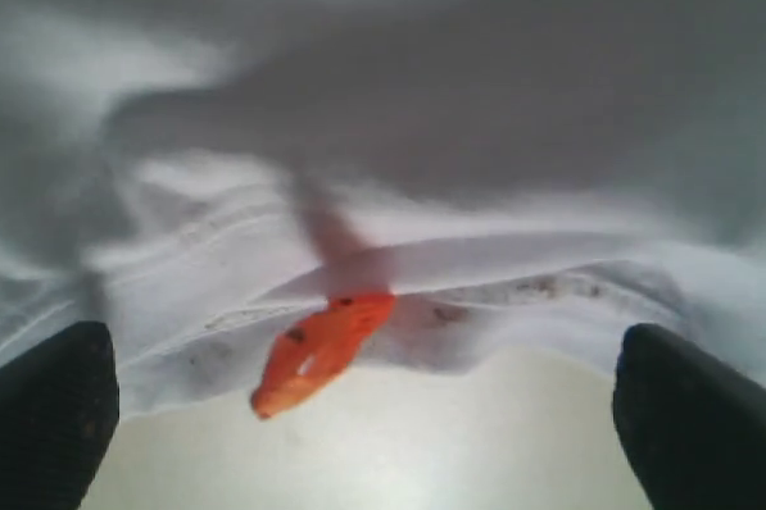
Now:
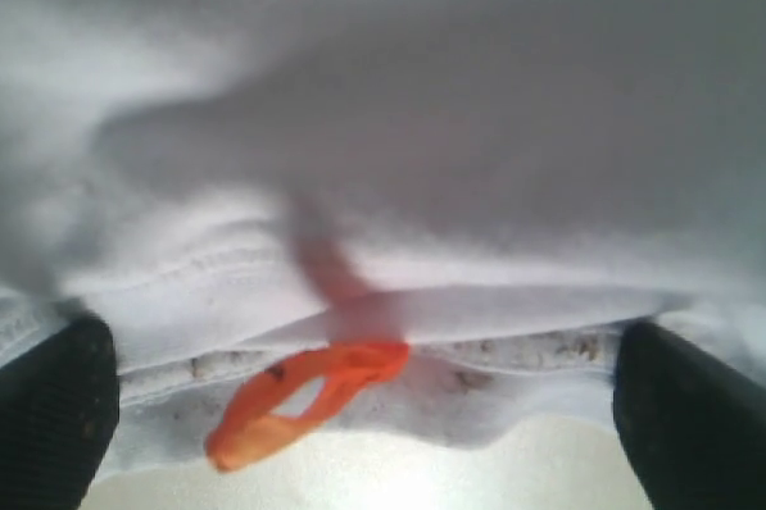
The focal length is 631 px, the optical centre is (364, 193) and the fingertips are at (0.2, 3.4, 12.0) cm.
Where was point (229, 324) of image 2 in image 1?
[239, 283]
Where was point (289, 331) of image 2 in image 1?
[292, 286]
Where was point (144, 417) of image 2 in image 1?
[163, 364]
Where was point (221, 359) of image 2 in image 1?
[233, 314]
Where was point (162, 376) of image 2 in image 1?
[179, 331]
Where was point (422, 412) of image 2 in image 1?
[408, 346]
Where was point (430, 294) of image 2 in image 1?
[413, 248]
